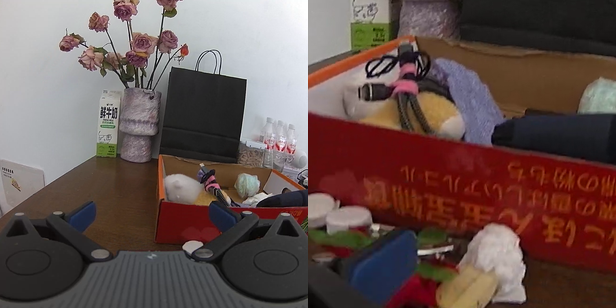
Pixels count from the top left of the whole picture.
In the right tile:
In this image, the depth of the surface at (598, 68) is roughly 0.398 m.
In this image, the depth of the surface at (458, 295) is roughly 0.201 m.
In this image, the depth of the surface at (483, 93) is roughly 0.383 m.
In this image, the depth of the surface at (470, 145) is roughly 0.219 m.
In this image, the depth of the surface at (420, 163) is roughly 0.238 m.
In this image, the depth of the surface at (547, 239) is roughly 0.231 m.
